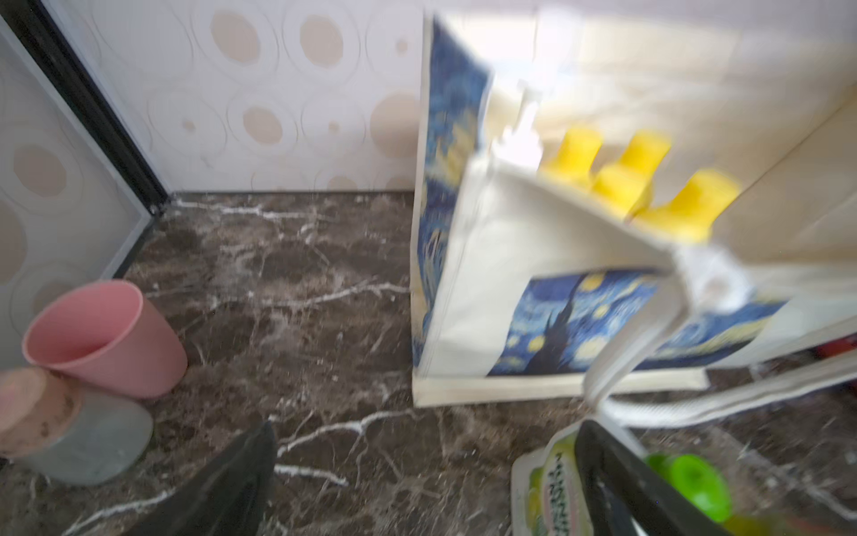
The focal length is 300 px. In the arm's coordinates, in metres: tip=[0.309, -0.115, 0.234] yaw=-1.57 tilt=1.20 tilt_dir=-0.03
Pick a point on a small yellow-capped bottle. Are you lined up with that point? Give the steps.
Small yellow-capped bottle: pixel (685, 218)
Going straight down, the gripper lands at: (405, 512)
Gap right in the image ≈ 0.178 m
Gap up in the image ≈ 0.132 m
Image right, in the arm's axes = (cos(yaw), sin(yaw)) = (cos(-1.57), sin(-1.57)) = (0.001, -1.000)
Image up, in the arm's axes = (-sin(yaw), cos(yaw)) = (1.000, 0.001)
Move = gap right × image right + gap up × image up = 0.178 × (0.001, -1.000) + 0.132 × (1.000, 0.001) = (0.132, -0.178) m
Goal = tip + move = (0.309, -0.115) + (0.132, -0.178) = (0.441, -0.293) m
Length of the move = √(0.132² + (-0.178)²) = 0.222 m
Lined up (within 0.02 m)? 0.222 ≥ 0.02, so no
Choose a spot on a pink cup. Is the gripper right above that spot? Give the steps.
Pink cup: pixel (99, 336)
Going straight down, the gripper lands at: (405, 512)
Gap right in the image ≈ -0.297 m
Gap up in the image ≈ 0.117 m
Image right, in the arm's axes = (cos(yaw), sin(yaw)) = (cos(-1.57), sin(-1.57)) = (0.001, -1.000)
Image up, in the arm's axes = (-sin(yaw), cos(yaw)) = (1.000, 0.001)
Move = gap right × image right + gap up × image up = -0.297 × (0.001, -1.000) + 0.117 × (1.000, 0.001) = (0.117, 0.297) m
Goal = tip + move = (0.309, -0.115) + (0.117, 0.297) = (0.426, 0.182) m
Length of the move = √(0.117² + 0.297²) = 0.319 m
Lined up (within 0.02 m)? 0.319 ≥ 0.02, so no
